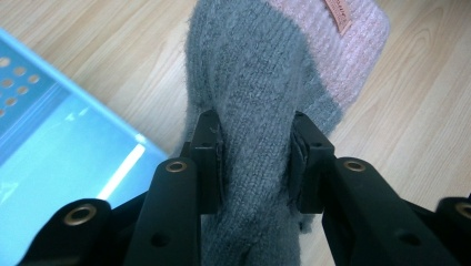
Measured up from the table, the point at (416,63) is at 0.0 centimetres.
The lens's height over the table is 24.3 centimetres.
